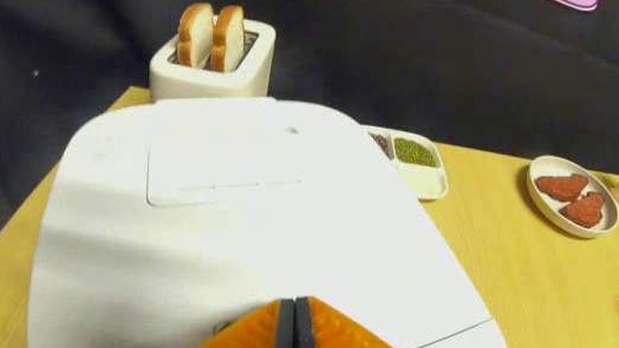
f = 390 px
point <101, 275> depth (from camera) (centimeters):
16.5
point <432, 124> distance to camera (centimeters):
71.2
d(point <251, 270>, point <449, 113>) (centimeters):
62.0
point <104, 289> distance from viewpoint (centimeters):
16.0
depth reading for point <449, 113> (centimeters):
69.4
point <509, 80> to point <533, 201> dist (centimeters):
26.5
